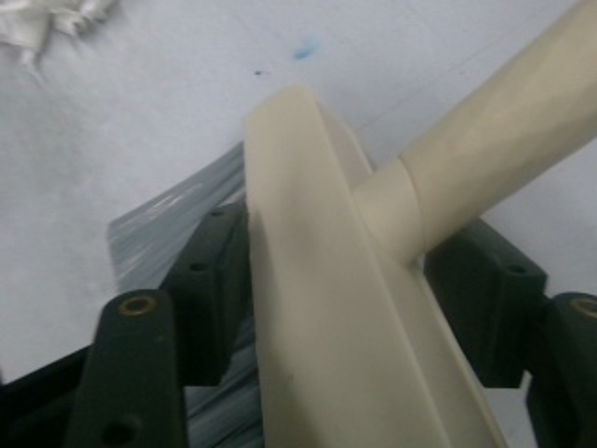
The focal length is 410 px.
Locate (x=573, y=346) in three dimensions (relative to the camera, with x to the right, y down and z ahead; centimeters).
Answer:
(4.1, 1.8, 6.0)

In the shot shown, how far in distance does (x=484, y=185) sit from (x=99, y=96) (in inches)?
6.53

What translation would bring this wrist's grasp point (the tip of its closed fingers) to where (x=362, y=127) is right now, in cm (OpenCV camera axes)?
(1.6, -4.6, 5.3)

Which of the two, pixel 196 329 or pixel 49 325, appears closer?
pixel 196 329

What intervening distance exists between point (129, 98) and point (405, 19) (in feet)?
0.418

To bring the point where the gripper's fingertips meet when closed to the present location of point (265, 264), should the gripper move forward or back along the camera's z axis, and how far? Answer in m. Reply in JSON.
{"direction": "back", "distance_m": 0.023}

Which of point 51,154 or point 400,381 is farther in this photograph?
point 51,154

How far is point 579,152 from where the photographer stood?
155 millimetres

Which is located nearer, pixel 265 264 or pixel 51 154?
pixel 265 264

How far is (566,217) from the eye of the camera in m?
0.147

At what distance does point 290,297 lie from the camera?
8.1 cm

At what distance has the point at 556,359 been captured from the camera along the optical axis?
0.207ft

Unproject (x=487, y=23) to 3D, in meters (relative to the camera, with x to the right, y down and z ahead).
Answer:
(0.084, -0.089, 0.178)

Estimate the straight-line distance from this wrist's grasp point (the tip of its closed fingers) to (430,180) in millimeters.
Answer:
37

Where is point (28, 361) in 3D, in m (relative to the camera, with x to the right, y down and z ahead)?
(-0.095, 0.049, 0.144)

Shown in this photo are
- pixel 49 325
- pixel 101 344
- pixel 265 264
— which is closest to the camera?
pixel 101 344

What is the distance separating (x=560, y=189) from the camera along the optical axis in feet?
0.494

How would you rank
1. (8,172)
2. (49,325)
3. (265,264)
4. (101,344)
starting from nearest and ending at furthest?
1. (101,344)
2. (265,264)
3. (49,325)
4. (8,172)

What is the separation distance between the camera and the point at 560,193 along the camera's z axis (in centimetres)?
15.0

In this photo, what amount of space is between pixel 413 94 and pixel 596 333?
0.128 metres

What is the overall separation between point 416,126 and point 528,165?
92 mm

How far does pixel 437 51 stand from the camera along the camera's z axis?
17.4 cm

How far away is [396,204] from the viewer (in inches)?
3.34

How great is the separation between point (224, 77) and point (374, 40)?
0.068 metres

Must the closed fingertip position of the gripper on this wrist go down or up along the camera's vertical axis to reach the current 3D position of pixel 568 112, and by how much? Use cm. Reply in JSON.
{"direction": "up", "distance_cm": 2.6}

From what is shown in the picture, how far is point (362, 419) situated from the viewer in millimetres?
62
